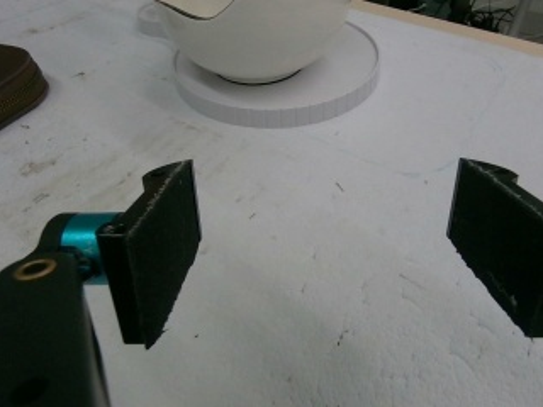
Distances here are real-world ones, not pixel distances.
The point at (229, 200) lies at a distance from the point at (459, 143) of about 15 cm.
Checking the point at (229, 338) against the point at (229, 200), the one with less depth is the point at (229, 338).
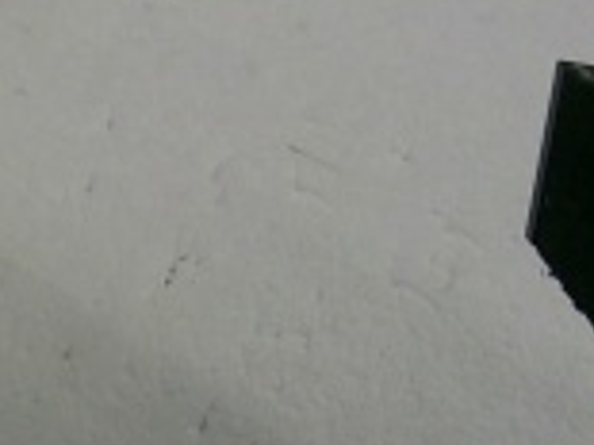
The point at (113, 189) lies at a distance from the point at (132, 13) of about 6 cm.
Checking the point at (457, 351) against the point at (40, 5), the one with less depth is the point at (457, 351).
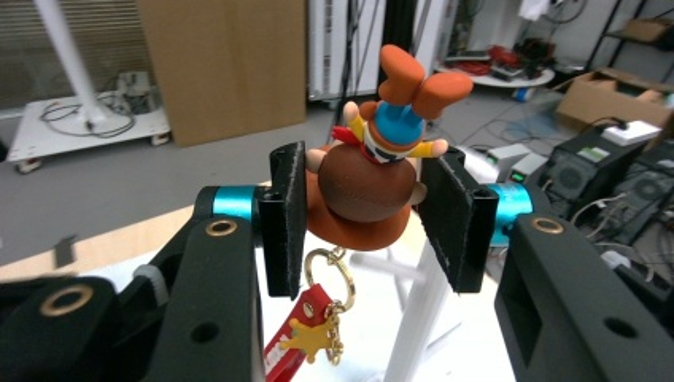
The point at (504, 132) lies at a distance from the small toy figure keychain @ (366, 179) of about 226 cm.
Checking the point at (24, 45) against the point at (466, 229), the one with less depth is the point at (466, 229).
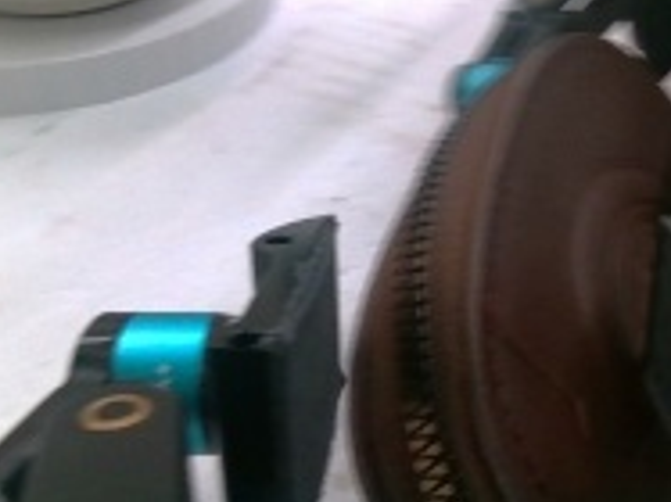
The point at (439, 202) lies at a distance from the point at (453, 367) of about 2 cm.
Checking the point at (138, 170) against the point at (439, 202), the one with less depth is the point at (439, 202).
